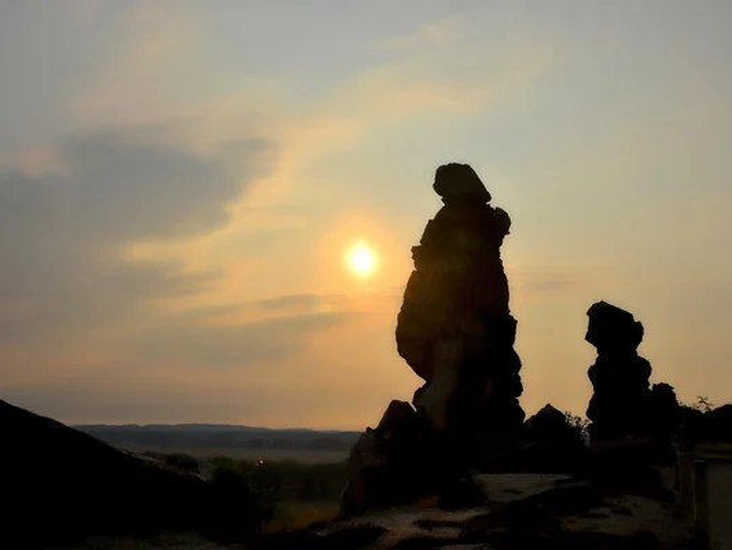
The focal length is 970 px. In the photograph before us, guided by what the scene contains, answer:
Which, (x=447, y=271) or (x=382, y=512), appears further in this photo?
(x=447, y=271)

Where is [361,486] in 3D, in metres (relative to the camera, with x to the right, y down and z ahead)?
(-0.16, 8.16, 37.41)

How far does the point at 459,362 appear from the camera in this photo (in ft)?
150

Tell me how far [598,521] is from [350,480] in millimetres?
12582

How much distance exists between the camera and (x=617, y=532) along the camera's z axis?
26.9 metres

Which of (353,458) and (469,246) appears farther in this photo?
(469,246)

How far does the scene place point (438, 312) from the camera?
47.3 meters

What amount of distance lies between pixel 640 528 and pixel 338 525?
9.29 m

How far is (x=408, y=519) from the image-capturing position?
30.8 meters

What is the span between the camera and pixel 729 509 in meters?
25.5

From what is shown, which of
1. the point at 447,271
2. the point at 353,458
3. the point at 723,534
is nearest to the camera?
the point at 723,534

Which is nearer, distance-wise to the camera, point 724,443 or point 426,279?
point 724,443

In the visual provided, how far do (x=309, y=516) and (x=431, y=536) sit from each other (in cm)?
2925

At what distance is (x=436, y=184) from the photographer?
48.3 m

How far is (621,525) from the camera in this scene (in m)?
27.6

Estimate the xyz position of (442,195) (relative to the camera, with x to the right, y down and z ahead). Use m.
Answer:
(3.84, -3.94, 48.29)

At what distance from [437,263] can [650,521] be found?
21704 millimetres

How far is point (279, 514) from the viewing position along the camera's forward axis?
51494 mm

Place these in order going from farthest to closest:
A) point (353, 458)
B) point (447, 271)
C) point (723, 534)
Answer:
point (447, 271)
point (353, 458)
point (723, 534)

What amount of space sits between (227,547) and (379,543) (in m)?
4.29

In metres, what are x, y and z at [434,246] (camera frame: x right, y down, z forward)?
(3.44, -1.41, 48.47)

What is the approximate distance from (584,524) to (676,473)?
17.1 ft

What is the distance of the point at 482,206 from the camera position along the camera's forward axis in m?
48.4
